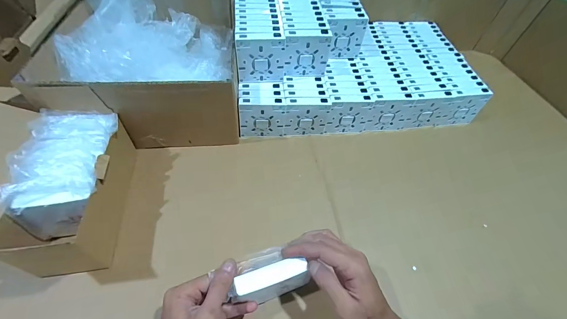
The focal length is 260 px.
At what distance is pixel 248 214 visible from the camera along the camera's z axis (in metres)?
0.463

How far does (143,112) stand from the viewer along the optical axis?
1.438 feet

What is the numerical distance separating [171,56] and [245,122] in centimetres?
20.8

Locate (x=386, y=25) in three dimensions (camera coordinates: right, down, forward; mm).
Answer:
(265, -347, 683)

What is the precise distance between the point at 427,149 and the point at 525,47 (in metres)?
0.445

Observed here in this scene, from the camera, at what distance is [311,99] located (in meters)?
0.500

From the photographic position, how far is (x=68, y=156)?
35.9cm

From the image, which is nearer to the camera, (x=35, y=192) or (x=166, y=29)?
(x=35, y=192)

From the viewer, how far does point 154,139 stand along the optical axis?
48.1 cm

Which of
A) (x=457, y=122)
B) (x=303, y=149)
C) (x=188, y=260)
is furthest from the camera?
(x=457, y=122)

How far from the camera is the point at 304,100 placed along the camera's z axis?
495 millimetres

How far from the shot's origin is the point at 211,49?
0.577 meters

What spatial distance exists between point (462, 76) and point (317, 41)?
340mm

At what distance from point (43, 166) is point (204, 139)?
235mm

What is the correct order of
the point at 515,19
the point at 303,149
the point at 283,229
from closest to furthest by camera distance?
the point at 283,229, the point at 303,149, the point at 515,19

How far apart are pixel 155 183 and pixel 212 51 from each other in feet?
1.016

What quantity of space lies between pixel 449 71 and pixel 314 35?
0.327 meters

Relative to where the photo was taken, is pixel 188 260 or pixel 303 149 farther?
pixel 303 149

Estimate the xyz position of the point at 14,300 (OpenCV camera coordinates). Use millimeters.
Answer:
(-333, 175, 328)

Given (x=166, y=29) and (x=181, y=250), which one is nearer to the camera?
(x=181, y=250)

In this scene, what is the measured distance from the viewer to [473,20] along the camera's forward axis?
2.437 ft

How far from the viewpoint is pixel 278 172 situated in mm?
497

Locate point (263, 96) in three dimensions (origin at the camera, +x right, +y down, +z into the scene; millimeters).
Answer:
(-38, -117, 490)
